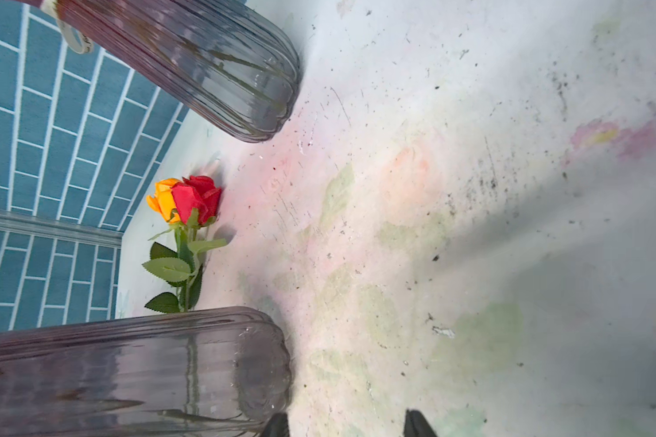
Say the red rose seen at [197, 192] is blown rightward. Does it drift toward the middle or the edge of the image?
The middle
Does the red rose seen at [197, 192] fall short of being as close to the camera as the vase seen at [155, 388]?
Yes
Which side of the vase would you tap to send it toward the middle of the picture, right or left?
Left
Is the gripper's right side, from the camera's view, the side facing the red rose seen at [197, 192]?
No
